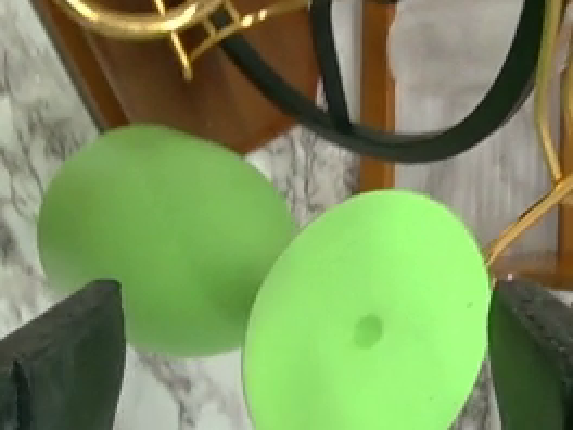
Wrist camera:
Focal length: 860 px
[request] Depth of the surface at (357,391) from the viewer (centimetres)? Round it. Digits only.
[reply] 21
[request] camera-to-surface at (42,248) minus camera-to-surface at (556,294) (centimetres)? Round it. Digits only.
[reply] -18
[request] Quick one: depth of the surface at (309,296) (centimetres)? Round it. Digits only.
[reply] 20
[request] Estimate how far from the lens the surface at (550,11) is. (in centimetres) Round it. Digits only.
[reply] 23
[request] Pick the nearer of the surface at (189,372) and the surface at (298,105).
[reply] surface at (298,105)
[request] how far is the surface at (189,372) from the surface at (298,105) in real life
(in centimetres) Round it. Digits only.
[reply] 17
